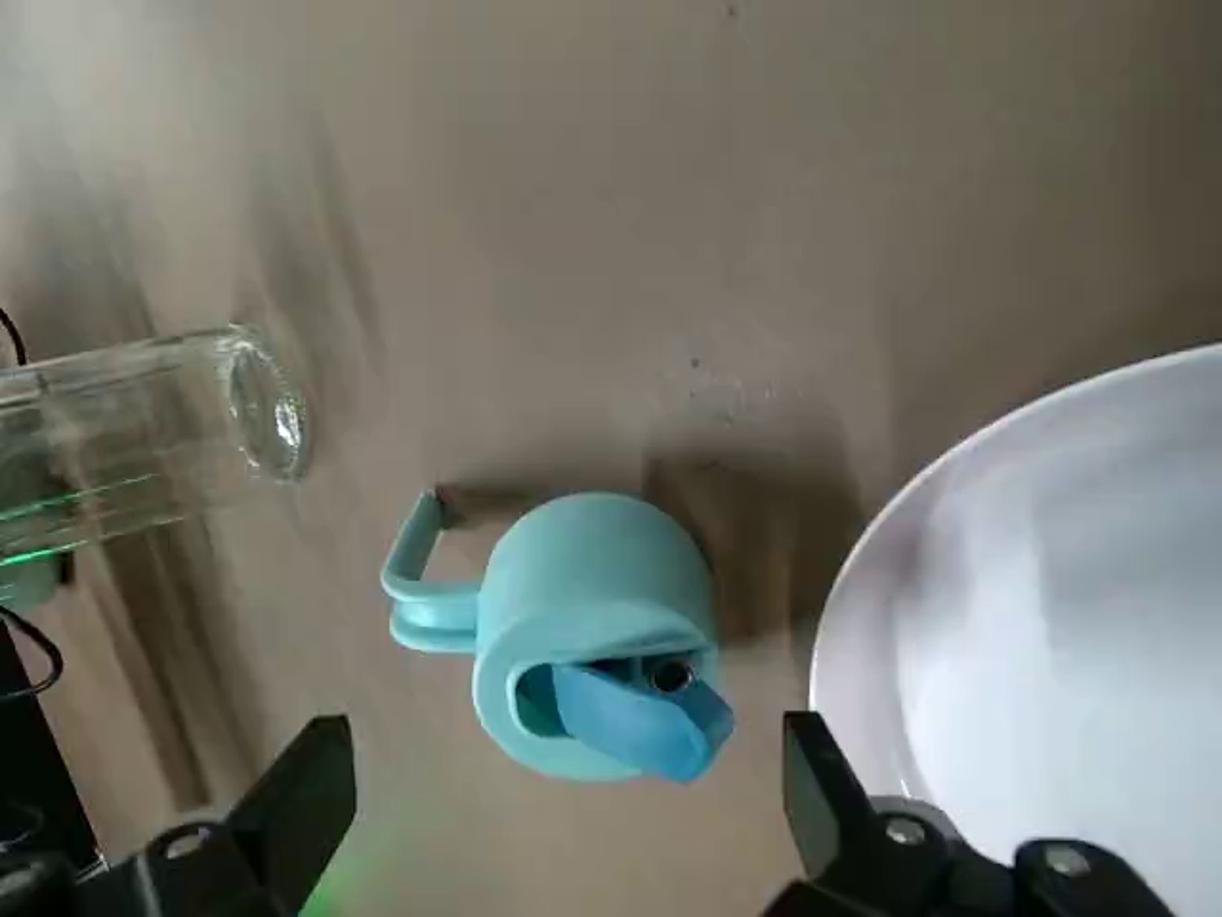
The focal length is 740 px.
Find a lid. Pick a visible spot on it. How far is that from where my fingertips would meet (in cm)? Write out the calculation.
Where the fingertips would meet: pixel (572, 721), depth ≈ 15.6 cm
Lid: pixel (583, 629), depth ≈ 16.5 cm
Forward = object depth - fingertip depth = 16.5 - 15.6 = 0.9 cm
Right of the fingertips ≈ 0.2 cm
Down from the fingertips ≈ -1.7 cm
Total distance = √(forward² + right² + down²) = √(0.9² + 0.2² + (-1.7)²) = 1.9 cm
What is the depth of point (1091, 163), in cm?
12.8
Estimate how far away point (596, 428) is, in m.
0.225
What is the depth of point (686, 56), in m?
0.170
